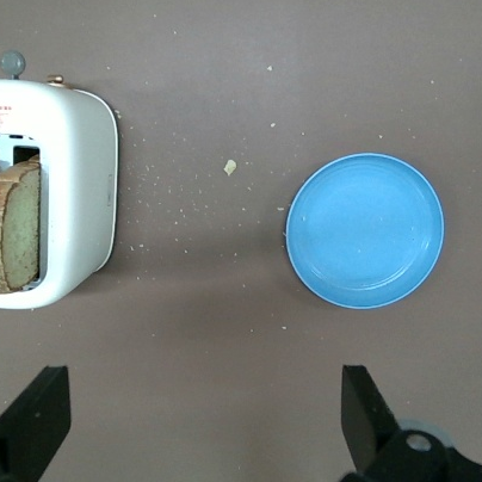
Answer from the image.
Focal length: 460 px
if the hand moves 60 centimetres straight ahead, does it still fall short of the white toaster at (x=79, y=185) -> No
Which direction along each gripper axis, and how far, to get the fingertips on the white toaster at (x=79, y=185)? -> 14.4 centimetres left / 5.2 centimetres up / 29.1 centimetres forward
